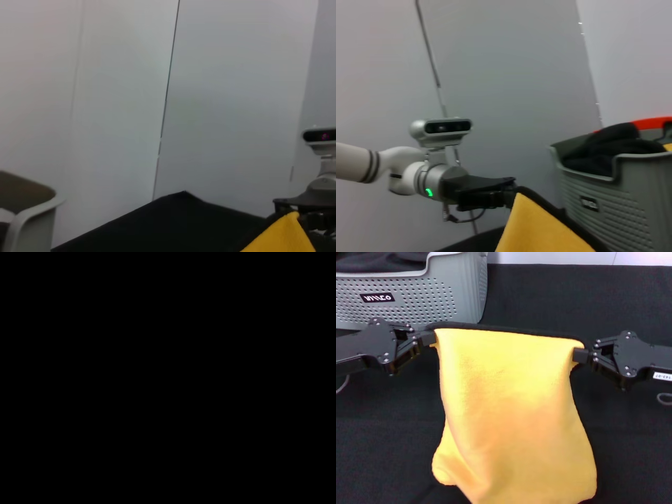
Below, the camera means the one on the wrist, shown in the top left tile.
From the lens, the surface at column 187, row 50 is about 902 millimetres away.
From the tablecloth @ column 173, row 221 to the surface at column 96, row 54 it is 430 millimetres.
Judging by eye, the tablecloth @ column 173, row 221 is 780 millimetres from the camera.
The surface at column 91, row 236 lies at a distance from the surface at column 217, row 126 of about 434 millimetres.
The depth of the surface at column 167, row 236 is 690 millimetres.
In camera coordinates, the surface at column 96, row 54 has a depth of 636 millimetres.
Judging by eye, the surface at column 76, row 69 is 594 millimetres from the camera.
